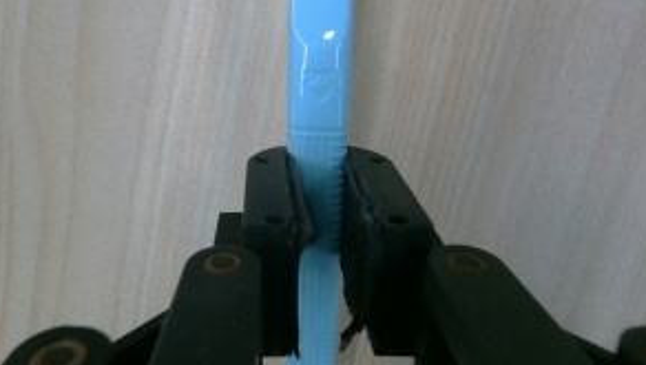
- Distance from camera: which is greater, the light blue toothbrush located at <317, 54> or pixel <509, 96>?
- pixel <509, 96>
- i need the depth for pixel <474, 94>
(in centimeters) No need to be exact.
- 13 centimeters
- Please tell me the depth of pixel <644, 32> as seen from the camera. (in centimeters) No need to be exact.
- 13 centimeters
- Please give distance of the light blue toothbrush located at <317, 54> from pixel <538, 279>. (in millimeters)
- 104 millimeters
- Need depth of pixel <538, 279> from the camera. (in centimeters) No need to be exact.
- 14 centimeters
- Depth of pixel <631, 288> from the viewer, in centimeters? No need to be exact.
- 14 centimeters
